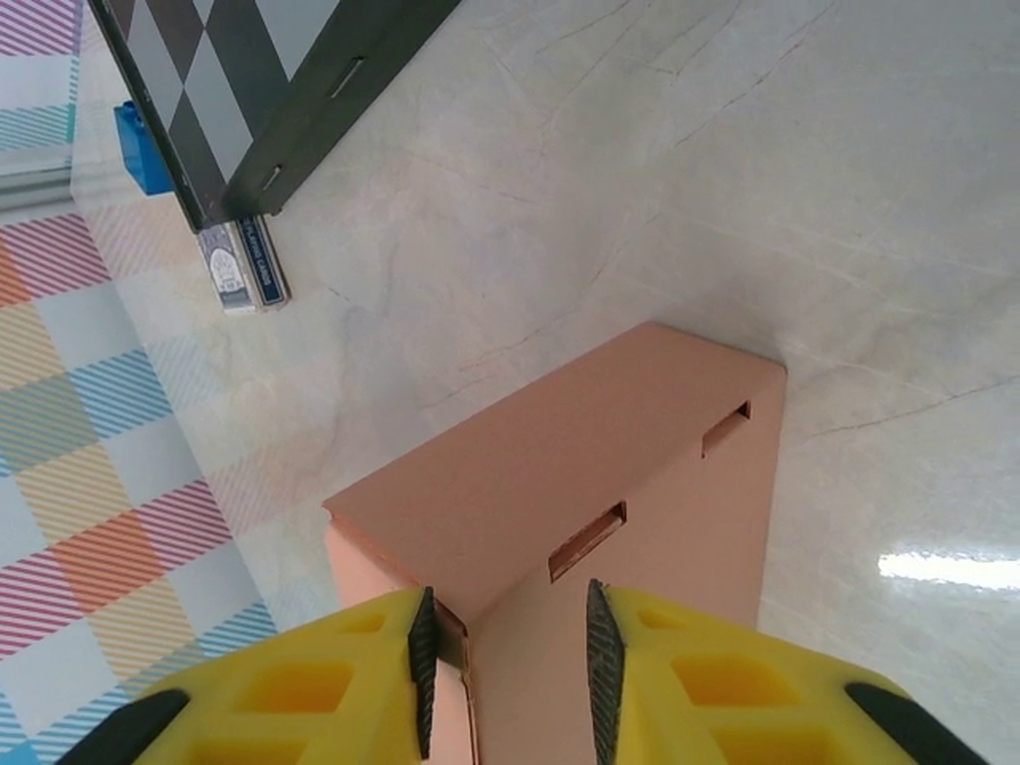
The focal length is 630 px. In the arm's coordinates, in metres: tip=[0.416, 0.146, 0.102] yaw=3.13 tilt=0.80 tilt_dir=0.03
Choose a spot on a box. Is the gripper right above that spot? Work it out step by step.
Box: at (622, 470)
Where the gripper would land: (531, 605)
Error right in the image ≈ -0.005 m (as if seen from straight overhead; perspective puts the point's pixel right of the landing spot)
Error up in the image ≈ 0.007 m
Image right, in the arm's axes = (cos(yaw), sin(yaw)) = (cos(3.13), sin(3.13)) = (-1.000, 0.012)
Image up, in the arm's axes = (-sin(yaw), cos(yaw)) = (-0.012, -1.000)
Move = error right × image right + error up × image up = -0.005 × (-1.000, 0.012) + 0.007 × (-0.012, -1.000) = (0.005, -0.007) m
New position = tip + move = (0.416, 0.146) + (0.005, -0.007) = (0.421, 0.139) m
Length of the move = √(0.005² + (-0.007)²) = 0.009 m
Lined up (within 0.02 m)? 0.009 < 0.02, so yes
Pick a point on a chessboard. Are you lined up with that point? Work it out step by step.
Chessboard: at (246, 88)
Where the gripper would land: (531, 605)
Error right in the image ≈ -0.175 m
Error up in the image ≈ 0.066 m
Image right, in the arm's axes = (cos(yaw), sin(yaw)) = (cos(3.13), sin(3.13)) = (-1.000, 0.012)
Image up, in the arm's axes = (-sin(yaw), cos(yaw)) = (-0.012, -1.000)
Move = error right × image right + error up × image up = -0.175 × (-1.000, 0.012) + 0.066 × (-0.012, -1.000) = (0.174, -0.068) m
New position = tip + move = (0.416, 0.146) + (0.174, -0.068) = (0.590, 0.078) m
Length of the move = √(0.174² + (-0.068)²) = 0.187 m
Lined up (within 0.02 m)? 0.187 ≥ 0.02, so no
